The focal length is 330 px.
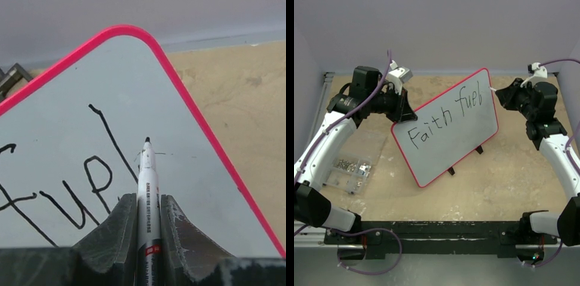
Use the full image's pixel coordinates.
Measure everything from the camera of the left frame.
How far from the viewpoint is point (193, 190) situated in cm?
24.9

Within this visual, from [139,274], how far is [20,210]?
15.7 centimetres

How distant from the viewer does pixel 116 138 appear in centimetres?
22.4

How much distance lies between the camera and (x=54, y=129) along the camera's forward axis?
0.216 metres

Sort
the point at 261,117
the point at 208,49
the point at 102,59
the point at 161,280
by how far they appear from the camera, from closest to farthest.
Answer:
the point at 161,280
the point at 102,59
the point at 261,117
the point at 208,49

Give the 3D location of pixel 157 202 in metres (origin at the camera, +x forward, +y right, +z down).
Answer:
(0.132, 0.006, 0.024)

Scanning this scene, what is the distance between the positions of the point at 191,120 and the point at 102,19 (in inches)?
16.53

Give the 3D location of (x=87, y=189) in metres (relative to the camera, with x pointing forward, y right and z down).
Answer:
(0.238, -0.040, 0.034)

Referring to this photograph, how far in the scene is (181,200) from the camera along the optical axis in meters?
0.252

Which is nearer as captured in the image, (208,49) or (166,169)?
(166,169)

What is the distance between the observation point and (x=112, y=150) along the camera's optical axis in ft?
0.746

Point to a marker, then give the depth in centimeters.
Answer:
(146, 180), 14.6 centimeters

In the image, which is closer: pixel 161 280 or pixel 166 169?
pixel 161 280

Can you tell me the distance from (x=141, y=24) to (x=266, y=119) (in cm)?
27.6

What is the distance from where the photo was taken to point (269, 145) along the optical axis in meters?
0.410

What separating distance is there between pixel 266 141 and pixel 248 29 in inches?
7.88

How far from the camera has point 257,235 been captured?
10.87 inches

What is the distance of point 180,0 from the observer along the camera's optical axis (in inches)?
19.59
